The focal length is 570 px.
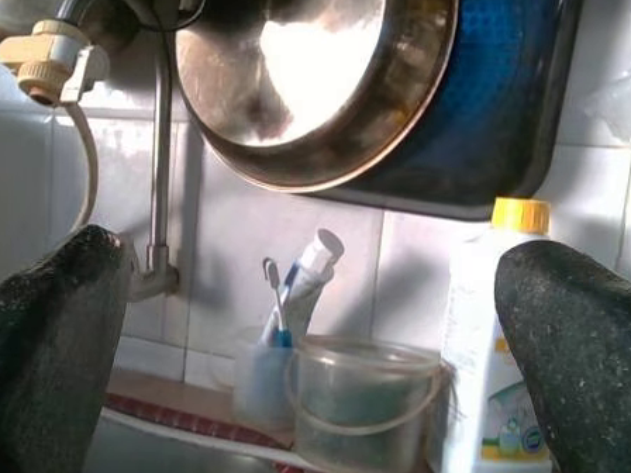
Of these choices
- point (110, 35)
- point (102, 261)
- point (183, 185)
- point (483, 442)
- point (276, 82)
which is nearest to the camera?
point (102, 261)

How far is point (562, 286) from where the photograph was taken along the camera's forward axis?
0.083 m

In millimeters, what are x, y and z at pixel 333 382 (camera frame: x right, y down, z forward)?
(13, 109, 429)

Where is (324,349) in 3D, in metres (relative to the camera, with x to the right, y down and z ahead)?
(0.007, 0.087, 0.442)

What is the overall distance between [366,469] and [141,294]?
0.255m

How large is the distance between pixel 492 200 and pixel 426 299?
111mm

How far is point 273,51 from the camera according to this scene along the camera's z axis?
1.504ft

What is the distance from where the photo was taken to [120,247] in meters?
0.093

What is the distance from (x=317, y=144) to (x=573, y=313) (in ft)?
1.275

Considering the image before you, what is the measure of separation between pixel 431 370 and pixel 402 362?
0.023 metres

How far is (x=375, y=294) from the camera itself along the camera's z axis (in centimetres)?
53.3

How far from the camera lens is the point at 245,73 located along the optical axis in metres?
0.475

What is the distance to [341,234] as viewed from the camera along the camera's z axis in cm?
53.6

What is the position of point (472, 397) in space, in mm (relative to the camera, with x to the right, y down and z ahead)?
(113, 116, 421)

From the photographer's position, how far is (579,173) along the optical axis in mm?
475

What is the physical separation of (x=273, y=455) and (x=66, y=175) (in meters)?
0.379

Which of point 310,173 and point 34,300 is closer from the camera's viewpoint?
point 34,300

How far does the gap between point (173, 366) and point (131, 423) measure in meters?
0.097

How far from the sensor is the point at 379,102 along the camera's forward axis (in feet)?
1.434

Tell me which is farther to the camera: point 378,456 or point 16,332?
point 378,456

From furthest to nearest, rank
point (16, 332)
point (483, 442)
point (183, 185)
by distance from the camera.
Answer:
1. point (183, 185)
2. point (483, 442)
3. point (16, 332)

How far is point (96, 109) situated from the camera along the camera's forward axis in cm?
59.7

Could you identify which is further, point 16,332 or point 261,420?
point 261,420
